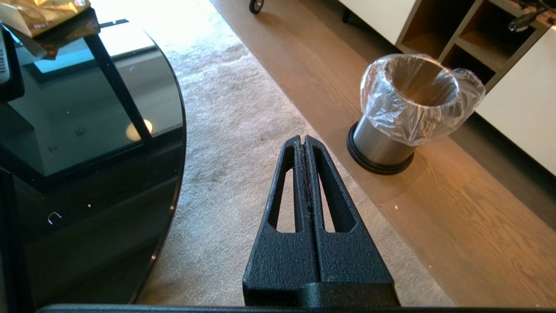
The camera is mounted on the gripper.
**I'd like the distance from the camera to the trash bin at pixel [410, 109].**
Around 67.3 cm.

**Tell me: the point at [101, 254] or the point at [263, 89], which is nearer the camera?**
The point at [101, 254] is closest.

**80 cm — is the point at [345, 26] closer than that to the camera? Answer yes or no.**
no

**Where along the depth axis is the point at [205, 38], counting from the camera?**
The point at [205, 38] sits about 124.9 cm away.

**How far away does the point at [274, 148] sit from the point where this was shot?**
Approximately 96.0 cm.

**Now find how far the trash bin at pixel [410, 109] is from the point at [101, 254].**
Approximately 66.7 cm.

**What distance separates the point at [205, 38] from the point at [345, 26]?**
Best guess: 66.0 cm.

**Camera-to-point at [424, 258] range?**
The depth is 80.2 cm.

